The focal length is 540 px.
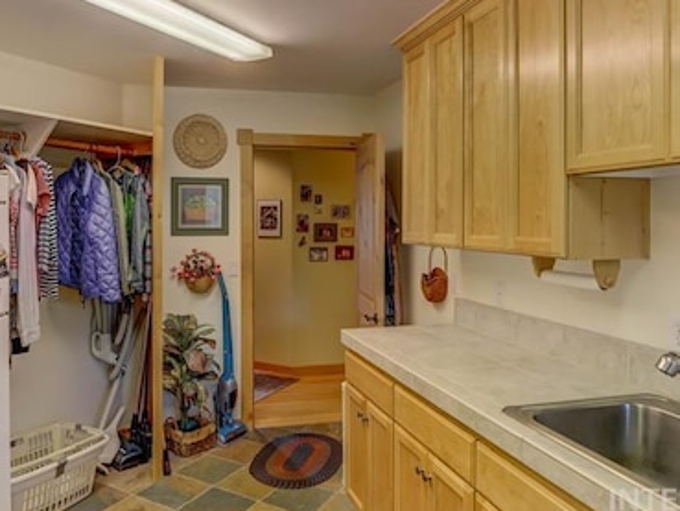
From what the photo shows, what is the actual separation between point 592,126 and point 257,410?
3.38 m

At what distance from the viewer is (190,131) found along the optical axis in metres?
3.76

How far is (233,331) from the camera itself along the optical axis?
13.0ft

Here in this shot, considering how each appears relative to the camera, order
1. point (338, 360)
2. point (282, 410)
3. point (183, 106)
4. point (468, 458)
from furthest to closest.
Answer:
point (338, 360), point (282, 410), point (183, 106), point (468, 458)

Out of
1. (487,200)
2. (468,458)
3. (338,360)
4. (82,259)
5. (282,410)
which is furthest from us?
(338,360)

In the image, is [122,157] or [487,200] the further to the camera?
[122,157]

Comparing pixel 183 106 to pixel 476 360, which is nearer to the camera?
pixel 476 360

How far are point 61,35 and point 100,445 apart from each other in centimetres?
219

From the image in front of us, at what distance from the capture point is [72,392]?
332 centimetres

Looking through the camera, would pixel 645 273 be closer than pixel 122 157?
Yes

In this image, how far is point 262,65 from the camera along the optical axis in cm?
326

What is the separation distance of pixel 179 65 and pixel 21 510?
8.36 feet

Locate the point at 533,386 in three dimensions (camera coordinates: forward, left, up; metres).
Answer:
(1.99, -0.66, -0.45)

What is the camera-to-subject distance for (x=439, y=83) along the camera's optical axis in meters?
2.55

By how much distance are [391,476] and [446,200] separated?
122 centimetres

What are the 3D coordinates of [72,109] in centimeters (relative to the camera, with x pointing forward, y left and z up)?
(322, 169, 92)

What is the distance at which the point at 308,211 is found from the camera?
5.47 meters

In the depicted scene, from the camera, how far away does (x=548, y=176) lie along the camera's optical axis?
1.93m

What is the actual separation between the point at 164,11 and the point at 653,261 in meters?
2.16

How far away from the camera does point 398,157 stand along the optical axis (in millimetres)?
3888

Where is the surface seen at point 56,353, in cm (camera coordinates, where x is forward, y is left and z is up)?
(320, 175, -60)

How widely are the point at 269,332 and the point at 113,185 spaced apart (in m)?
2.78

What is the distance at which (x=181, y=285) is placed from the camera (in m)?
3.78
